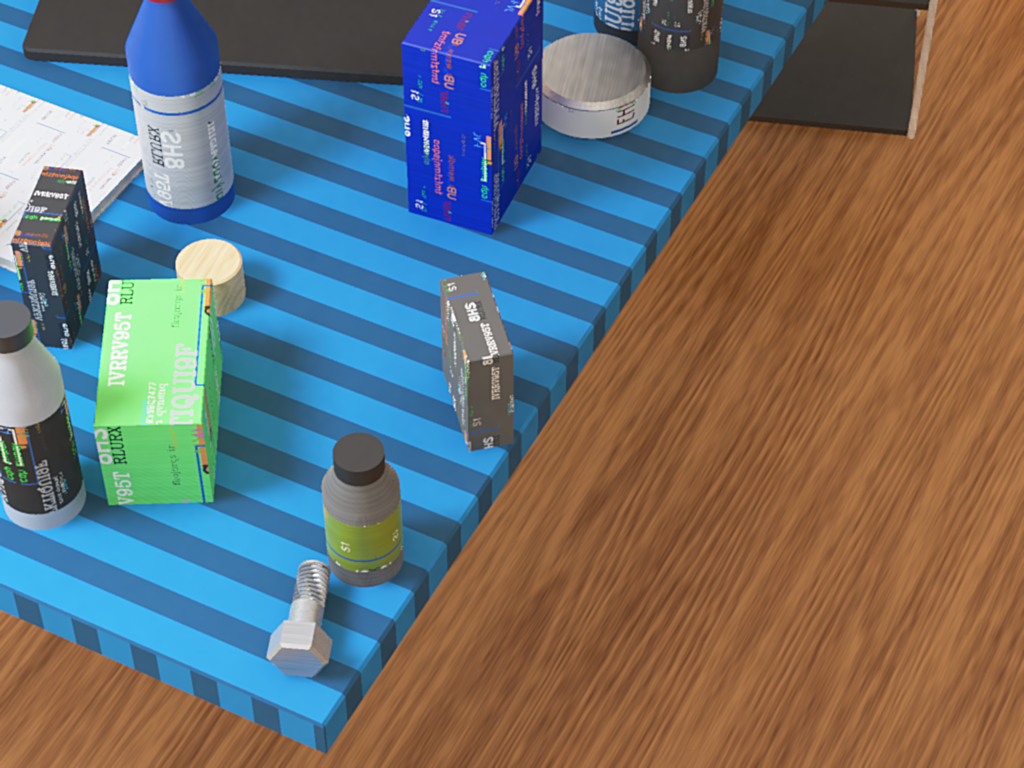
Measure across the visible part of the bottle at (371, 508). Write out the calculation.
Real span: about 4.4 cm
Opposite edges: (324, 512), (400, 507)
Apparent span = sqrt((400 - 324)^2 + (512 - 507)^2) = 76 px
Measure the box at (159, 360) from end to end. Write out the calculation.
Real span: about 14.2 cm
Opposite edges: (150, 503), (165, 279)
Apparent span = sqrt((165 - 150)^2 + (503 - 279)^2) = 225 px
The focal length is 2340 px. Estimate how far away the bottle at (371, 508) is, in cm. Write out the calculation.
Depth = focal length * real span / apparent span = 2340 * 4.4 / 76 = 135.5 cm
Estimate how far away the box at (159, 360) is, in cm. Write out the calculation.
Depth = focal length * real span / apparent span = 2340 * 14.2 / 225 = 147.7 cm
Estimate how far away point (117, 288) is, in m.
1.462
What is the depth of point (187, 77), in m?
1.516
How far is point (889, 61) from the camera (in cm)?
308.0
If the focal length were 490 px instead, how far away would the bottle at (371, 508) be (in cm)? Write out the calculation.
Depth = focal length * real span / apparent span = 490 * 4.4 / 76 = 28.4 cm
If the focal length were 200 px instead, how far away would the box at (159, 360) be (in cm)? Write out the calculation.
Depth = focal length * real span / apparent span = 200 * 14.2 / 225 = 12.6 cm
